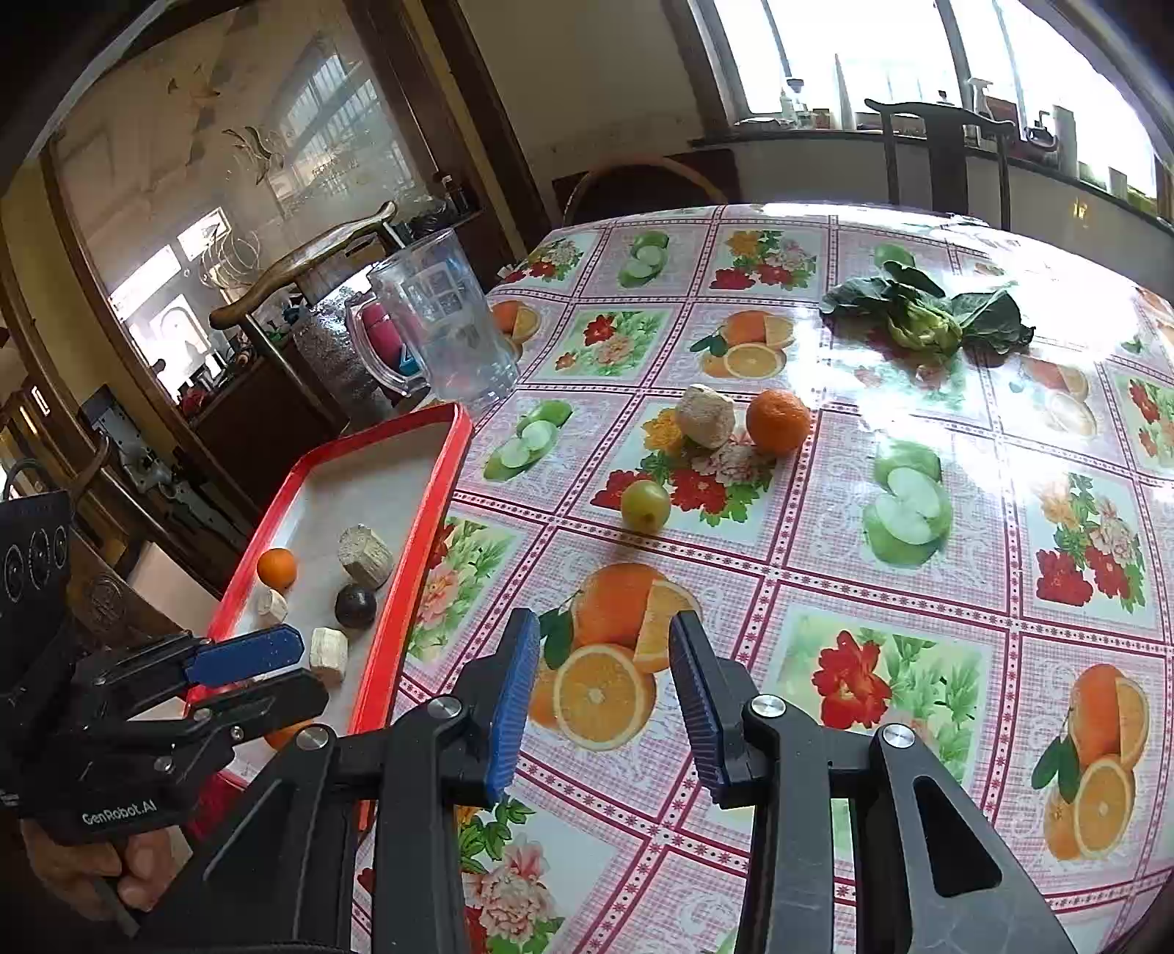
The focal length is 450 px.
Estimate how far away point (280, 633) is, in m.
0.156
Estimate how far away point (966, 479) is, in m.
0.183
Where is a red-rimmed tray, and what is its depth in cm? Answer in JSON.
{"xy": [426, 544], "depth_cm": 25.8}
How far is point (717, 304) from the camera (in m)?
0.353
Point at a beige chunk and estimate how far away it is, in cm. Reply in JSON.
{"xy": [706, 415], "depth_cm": 24.4}
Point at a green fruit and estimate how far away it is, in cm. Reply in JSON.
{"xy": [646, 505], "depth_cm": 21.9}
